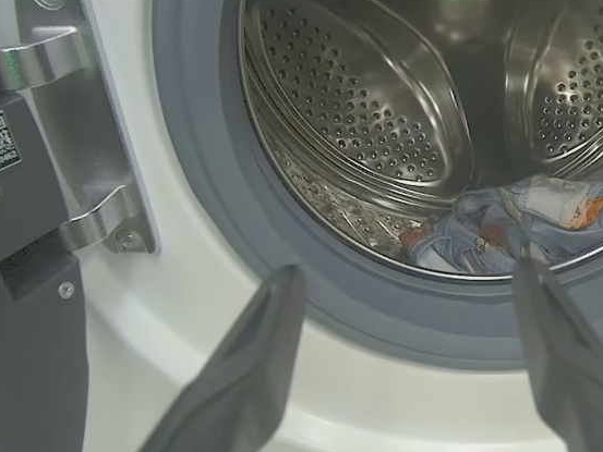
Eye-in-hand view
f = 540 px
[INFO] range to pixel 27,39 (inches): 9.3
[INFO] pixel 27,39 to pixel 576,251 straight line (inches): 12.9
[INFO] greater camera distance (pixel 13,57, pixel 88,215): pixel 88,215
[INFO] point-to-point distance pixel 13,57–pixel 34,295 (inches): 3.7
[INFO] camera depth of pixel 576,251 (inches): 13.4
